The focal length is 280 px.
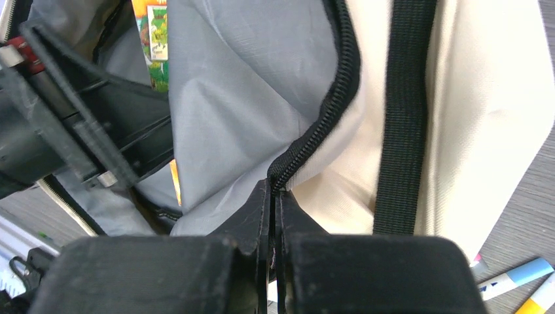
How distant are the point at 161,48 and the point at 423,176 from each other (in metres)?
0.193

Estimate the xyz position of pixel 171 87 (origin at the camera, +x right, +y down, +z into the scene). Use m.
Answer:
(-0.070, -0.046, 0.183)

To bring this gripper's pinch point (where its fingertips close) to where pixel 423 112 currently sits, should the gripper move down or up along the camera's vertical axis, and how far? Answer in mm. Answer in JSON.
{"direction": "up", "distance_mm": 42}

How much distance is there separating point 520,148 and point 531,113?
17 mm

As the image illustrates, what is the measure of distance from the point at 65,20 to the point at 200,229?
230 millimetres

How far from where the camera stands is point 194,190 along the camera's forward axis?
190 millimetres

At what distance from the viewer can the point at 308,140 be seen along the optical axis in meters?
0.131

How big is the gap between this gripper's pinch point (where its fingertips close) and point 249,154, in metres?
0.037

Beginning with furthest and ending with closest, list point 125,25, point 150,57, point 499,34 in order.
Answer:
1. point 125,25
2. point 150,57
3. point 499,34

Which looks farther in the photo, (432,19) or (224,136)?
(224,136)

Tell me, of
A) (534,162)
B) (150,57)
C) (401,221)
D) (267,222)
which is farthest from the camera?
(534,162)

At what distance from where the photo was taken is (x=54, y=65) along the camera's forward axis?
151 mm

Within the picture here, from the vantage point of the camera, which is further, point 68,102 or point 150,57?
point 150,57

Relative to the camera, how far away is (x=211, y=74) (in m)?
0.176

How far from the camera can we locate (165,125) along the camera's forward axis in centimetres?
19.5

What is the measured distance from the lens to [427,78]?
15.1cm

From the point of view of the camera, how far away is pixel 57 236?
1.423 ft

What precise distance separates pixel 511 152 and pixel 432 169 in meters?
0.036

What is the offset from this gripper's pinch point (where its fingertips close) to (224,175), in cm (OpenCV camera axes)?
(-3.3, -0.5, 3.4)

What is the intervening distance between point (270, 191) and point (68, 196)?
0.257 meters

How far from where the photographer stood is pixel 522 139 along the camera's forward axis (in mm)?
139

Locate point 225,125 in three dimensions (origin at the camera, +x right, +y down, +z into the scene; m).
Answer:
(-0.034, -0.021, 0.178)

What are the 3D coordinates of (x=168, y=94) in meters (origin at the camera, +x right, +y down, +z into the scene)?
(-0.075, -0.043, 0.190)

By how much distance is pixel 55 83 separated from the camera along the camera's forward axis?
161 mm

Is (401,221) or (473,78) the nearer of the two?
(473,78)

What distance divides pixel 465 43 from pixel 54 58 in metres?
0.213

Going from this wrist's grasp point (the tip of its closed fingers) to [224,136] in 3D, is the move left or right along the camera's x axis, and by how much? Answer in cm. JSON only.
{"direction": "left", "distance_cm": 3.1}
